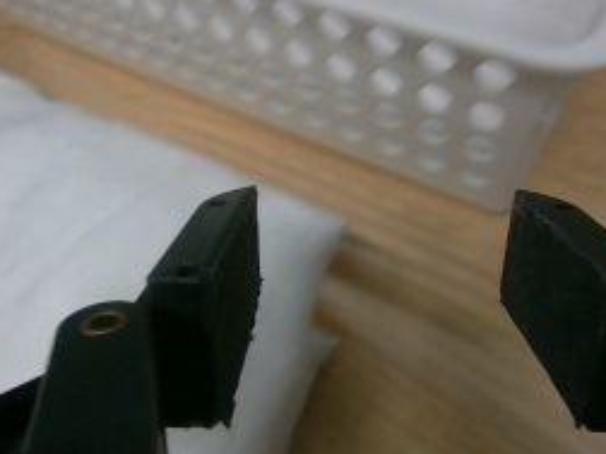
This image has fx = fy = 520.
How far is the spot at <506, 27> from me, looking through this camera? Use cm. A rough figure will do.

22 cm

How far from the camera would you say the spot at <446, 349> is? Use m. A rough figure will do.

0.17 m

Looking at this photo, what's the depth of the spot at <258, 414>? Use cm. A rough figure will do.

15 cm

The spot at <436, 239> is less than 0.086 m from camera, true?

No

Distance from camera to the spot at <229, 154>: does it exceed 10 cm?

Yes

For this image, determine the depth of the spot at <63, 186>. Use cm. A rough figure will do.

21 cm

